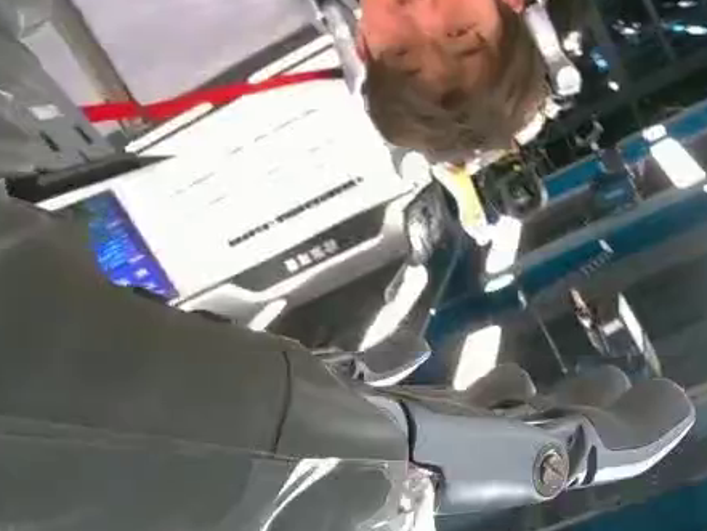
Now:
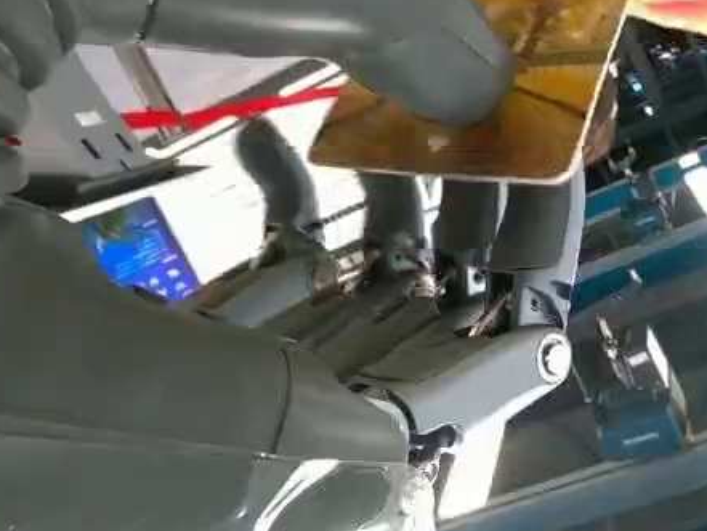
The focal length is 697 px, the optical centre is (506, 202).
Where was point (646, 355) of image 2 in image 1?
[620, 322]
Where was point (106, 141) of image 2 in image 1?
[65, 134]
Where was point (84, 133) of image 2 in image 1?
[42, 127]
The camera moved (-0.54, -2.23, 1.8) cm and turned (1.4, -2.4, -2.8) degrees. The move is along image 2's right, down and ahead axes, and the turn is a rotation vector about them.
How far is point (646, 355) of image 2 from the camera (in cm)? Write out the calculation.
Same point in image 1: (620, 322)
Lens distortion: small
Without the rotation = (620, 322) rotated by (-1.4, 2.4, 2.8) degrees = (644, 347)
Shift in y = 347 - 355 = -8 px, too small to triangulate
Estimated depth ≈ 218.1 cm
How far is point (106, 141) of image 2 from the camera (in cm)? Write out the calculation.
Same point in image 1: (65, 134)
Lens distortion: small
Without the rotation = (65, 134) rotated by (-1.4, 2.4, 2.8) degrees = (109, 132)
Shift in y = 132 - 141 = -9 px, too small to triangulate
Estimated depth ≈ 136.7 cm
